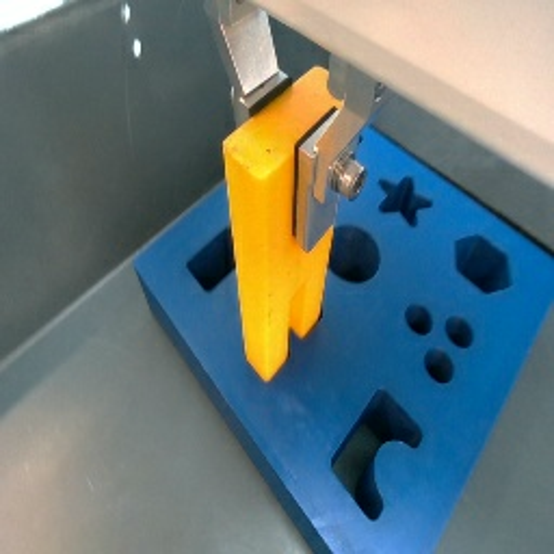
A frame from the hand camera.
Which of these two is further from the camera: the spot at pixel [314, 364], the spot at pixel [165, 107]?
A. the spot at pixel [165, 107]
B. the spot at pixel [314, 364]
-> A.
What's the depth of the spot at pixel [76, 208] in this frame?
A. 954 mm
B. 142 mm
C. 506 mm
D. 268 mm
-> D.
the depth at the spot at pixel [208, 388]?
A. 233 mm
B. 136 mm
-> A.
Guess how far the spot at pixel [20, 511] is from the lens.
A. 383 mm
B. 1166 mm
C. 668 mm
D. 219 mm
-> D.
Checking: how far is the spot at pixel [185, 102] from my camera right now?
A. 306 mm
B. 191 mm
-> A.
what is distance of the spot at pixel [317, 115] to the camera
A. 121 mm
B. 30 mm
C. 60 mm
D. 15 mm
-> A.
